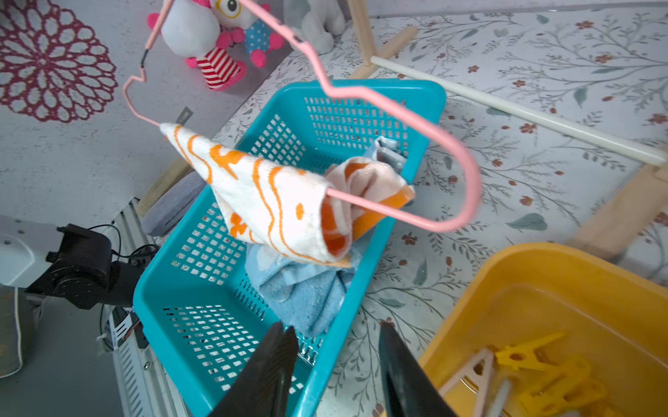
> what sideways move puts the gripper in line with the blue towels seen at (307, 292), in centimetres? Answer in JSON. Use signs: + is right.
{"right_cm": -2.9}
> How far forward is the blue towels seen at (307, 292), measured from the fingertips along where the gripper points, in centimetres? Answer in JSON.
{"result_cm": 13.2}
